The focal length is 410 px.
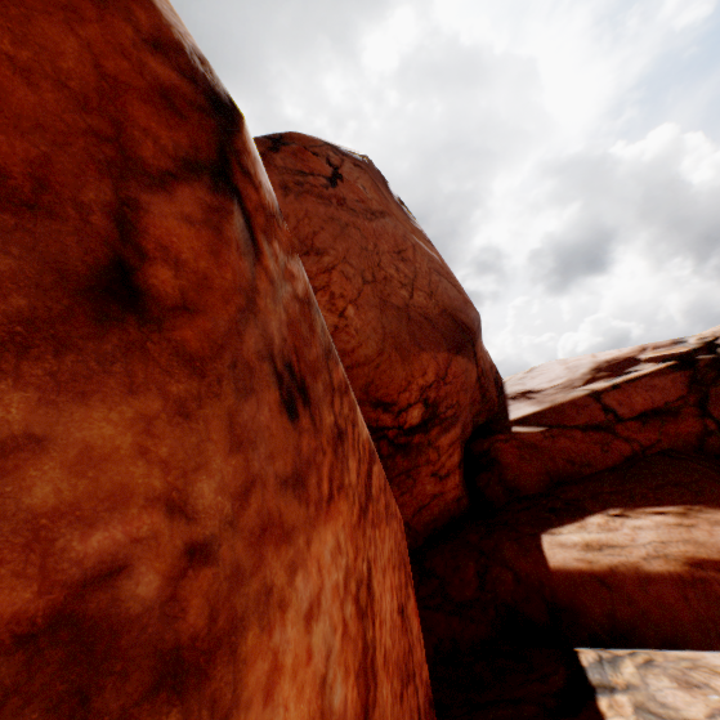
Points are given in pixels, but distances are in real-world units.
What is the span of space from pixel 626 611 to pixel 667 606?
67cm

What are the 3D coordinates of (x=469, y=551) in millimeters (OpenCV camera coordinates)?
(2449, 4274, 9463)

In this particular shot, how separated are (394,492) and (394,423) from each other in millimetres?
1813

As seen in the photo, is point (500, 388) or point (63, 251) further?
point (500, 388)

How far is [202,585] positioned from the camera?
4.41 ft

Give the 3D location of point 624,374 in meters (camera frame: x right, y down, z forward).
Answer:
(8.23, 0.41, 12.91)

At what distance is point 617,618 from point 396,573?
231 inches

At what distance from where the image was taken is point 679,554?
26.0 feet

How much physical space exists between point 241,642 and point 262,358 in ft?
3.61

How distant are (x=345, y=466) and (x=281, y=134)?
1103cm

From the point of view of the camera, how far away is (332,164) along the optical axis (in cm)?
1188

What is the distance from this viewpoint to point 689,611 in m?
7.16

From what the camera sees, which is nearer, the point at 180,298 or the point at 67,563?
the point at 67,563

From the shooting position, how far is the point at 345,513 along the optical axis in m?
2.81

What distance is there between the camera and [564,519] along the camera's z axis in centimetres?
948

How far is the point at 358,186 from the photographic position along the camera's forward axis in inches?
472

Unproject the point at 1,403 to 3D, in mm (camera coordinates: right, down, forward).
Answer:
(-880, 105, 1016)

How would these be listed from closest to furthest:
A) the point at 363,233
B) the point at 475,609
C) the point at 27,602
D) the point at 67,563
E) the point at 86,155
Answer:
the point at 27,602 < the point at 67,563 < the point at 86,155 < the point at 475,609 < the point at 363,233

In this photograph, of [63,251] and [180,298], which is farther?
[180,298]

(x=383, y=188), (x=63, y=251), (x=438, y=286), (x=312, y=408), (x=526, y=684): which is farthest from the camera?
(x=383, y=188)

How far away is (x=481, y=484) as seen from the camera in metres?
11.5

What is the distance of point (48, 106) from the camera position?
1.27m

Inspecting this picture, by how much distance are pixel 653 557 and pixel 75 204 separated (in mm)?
10205
